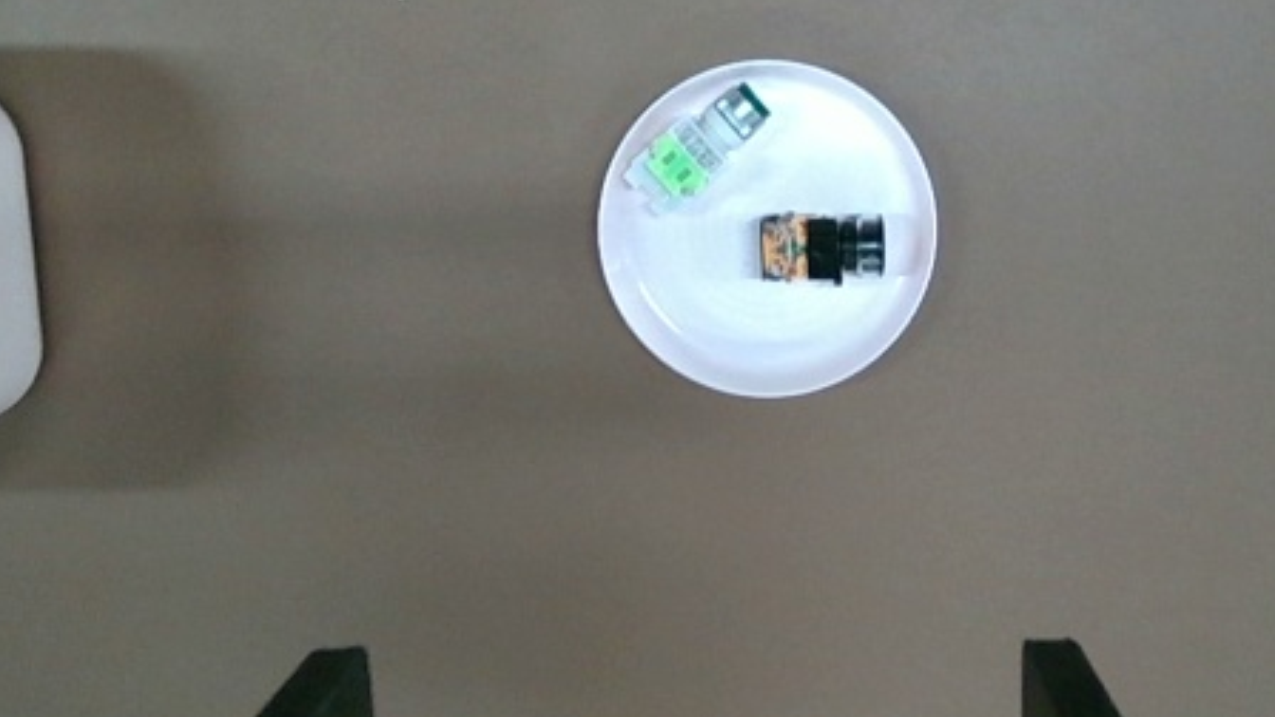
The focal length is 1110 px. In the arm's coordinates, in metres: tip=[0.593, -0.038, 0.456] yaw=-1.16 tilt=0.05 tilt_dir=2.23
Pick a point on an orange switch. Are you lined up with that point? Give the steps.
Orange switch: at (821, 251)
Spot straight below the gripper: (783, 269)
Error right in the picture ≈ 0.020 m
Error up in the picture ≈ 0.010 m
Picture right, in the arm's axes = (cos(yaw), sin(yaw)) = (cos(-1.16), sin(-1.16)) = (0.399, -0.917)
Picture up, in the arm's axes = (-sin(yaw), cos(yaw)) = (0.917, 0.399)
Move = error right * picture right + error up * picture up = 0.020 * (0.399, -0.917) + 0.010 * (0.917, 0.399) = (0.017, -0.014) m
Target = tip + move = (0.593, -0.038) + (0.017, -0.014) = (0.610, -0.052) m
Distance to move = sqrt(0.017^2 + (-0.014)^2) = 0.022 m
Lined up (within 0.02 m)? 0.022 >= 0.02, so no
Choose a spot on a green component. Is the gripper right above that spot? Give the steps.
Green component: at (681, 172)
Spot straight below the gripper: (783, 269)
Error right in the picture ≈ -0.053 m
Error up in the picture ≈ 0.054 m
Picture right, in the arm's axes = (cos(yaw), sin(yaw)) = (cos(-1.16), sin(-1.16)) = (0.399, -0.917)
Picture up, in the arm's axes = (-sin(yaw), cos(yaw)) = (0.917, 0.399)
Move = error right * picture right + error up * picture up = -0.053 * (0.399, -0.917) + 0.054 * (0.917, 0.399) = (0.028, 0.070) m
Target = tip + move = (0.593, -0.038) + (0.028, 0.070) = (0.621, 0.032) m
Distance to move = sqrt(0.028^2 + 0.070^2) = 0.075 m
Lined up (within 0.02 m)? 0.075 >= 0.02, so no
